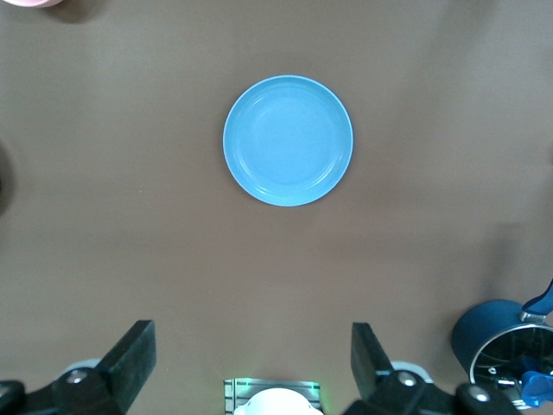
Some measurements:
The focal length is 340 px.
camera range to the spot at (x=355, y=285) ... 60.4 cm
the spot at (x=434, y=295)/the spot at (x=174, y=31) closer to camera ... the spot at (x=174, y=31)
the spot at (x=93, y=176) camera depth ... 56.1 cm
